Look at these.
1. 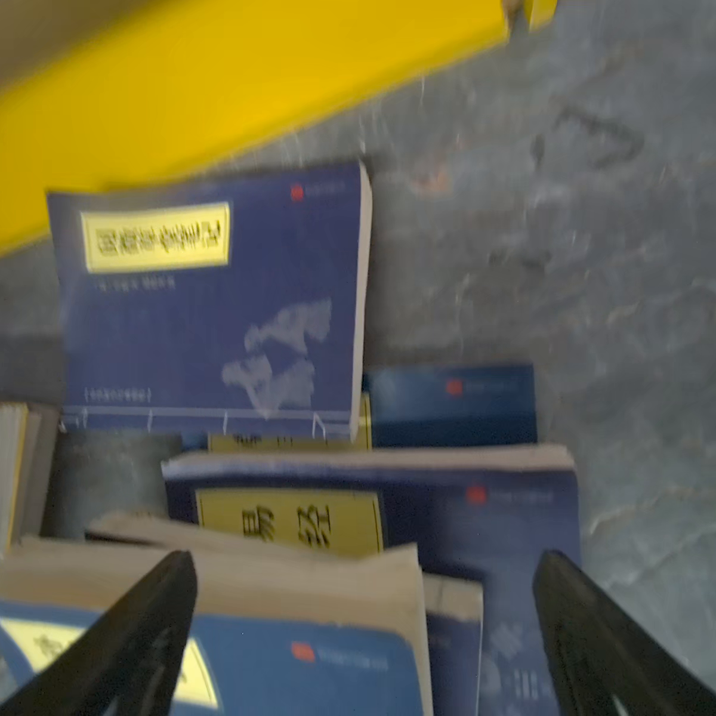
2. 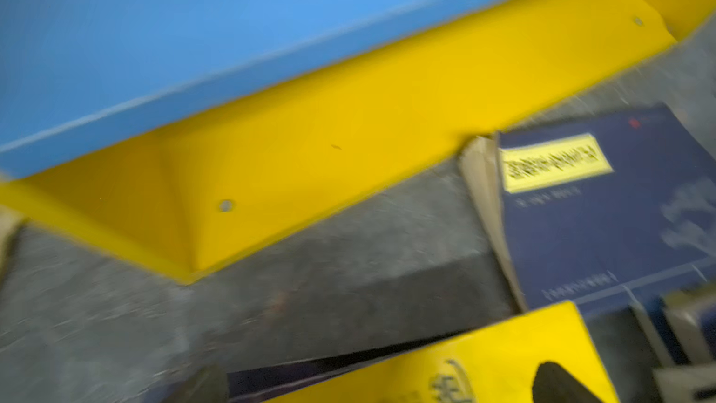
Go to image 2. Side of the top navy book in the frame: right.
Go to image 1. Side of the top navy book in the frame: left.
